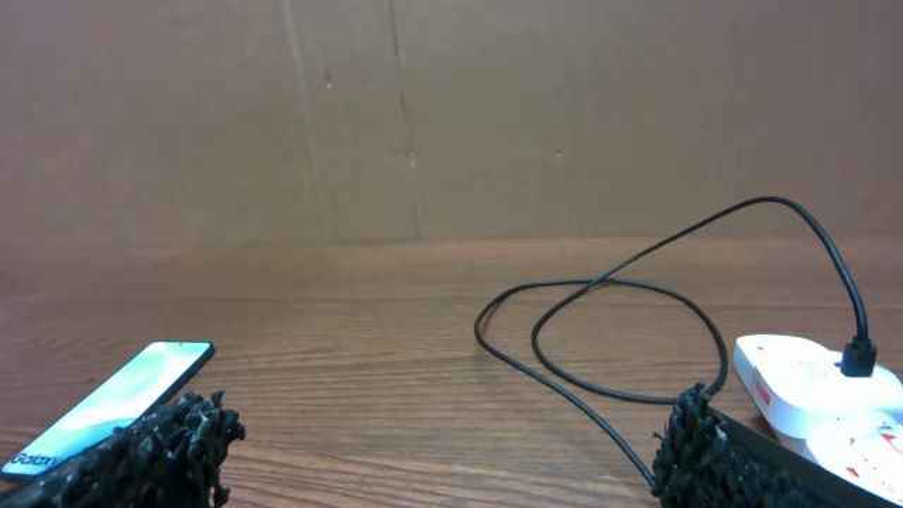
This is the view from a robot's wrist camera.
Q: If this image were rotated a full 360 degrees, on which side of the phone would the plug be, right or left?
A: right
B: left
A: A
Q: To push the phone toward the plug, which side of the phone does my hand go on, left or right, from the camera's view?
A: right
B: left
A: B
